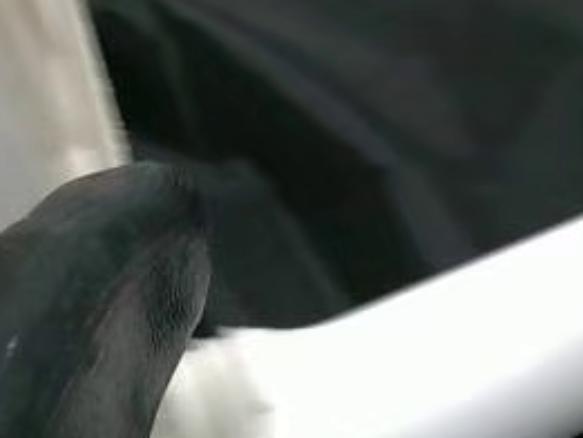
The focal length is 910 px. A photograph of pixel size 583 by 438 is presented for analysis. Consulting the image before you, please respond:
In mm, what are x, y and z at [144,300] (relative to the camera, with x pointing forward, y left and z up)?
(80, 12, -7)

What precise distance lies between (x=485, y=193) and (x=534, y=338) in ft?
0.22

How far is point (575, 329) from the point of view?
0.455 ft

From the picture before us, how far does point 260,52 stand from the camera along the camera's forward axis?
27.4 cm

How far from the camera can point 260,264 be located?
20.3 centimetres

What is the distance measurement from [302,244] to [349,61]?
0.07 m

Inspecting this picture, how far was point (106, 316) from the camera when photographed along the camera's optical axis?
0.07m

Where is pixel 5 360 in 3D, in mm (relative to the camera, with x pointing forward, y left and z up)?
(65, 19, -9)

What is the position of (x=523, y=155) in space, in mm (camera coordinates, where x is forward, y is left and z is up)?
(207, -54, 15)

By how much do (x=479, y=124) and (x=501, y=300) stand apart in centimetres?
8.8

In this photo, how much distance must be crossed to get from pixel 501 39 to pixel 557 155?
55mm

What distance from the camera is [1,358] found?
0.07m

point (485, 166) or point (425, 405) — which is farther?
point (485, 166)

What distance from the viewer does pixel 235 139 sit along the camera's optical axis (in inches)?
9.60

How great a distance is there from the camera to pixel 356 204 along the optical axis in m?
0.21

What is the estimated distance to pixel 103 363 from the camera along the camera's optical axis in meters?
0.07

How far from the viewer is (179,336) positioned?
92mm

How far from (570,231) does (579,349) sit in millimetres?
23

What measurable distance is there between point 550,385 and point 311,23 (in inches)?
6.70
